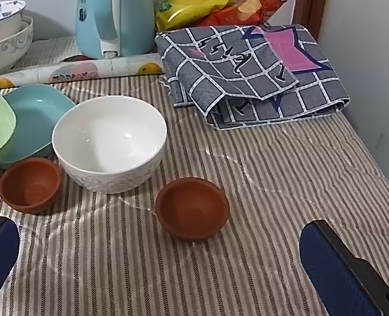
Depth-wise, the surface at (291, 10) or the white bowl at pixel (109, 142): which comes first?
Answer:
Depth-wise, of the surface at (291, 10) and the white bowl at pixel (109, 142), the nearer is the white bowl at pixel (109, 142).
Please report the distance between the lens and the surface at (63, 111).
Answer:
Seen from the camera, the surface at (63, 111) lies at a depth of 41.9 cm.
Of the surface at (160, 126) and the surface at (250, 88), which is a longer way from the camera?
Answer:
Comparing the surface at (160, 126) with the surface at (250, 88), the object at greater depth is the surface at (250, 88).
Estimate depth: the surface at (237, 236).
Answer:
From the lens, the surface at (237, 236) is about 32.8 cm away.
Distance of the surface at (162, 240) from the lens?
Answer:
In this image, the depth of the surface at (162, 240) is roughly 31.9 cm.
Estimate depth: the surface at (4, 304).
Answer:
The camera sees the surface at (4, 304) at a depth of 24.7 cm.
